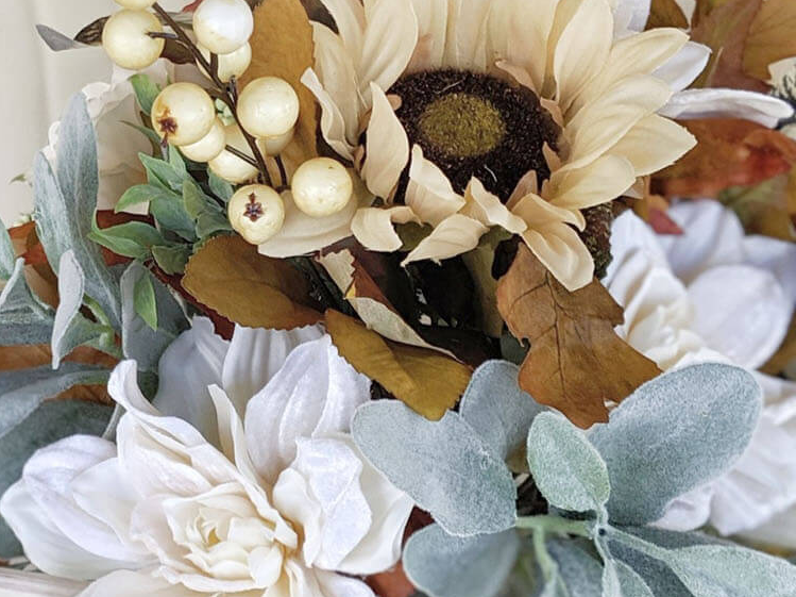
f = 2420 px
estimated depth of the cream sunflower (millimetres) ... 580
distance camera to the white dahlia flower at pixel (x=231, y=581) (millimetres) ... 580
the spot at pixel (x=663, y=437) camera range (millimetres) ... 565
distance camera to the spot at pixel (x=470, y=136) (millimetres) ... 571
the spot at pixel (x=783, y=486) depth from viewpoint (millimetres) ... 630
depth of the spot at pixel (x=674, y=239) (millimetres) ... 673
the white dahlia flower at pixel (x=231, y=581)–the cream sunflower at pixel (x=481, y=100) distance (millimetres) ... 130
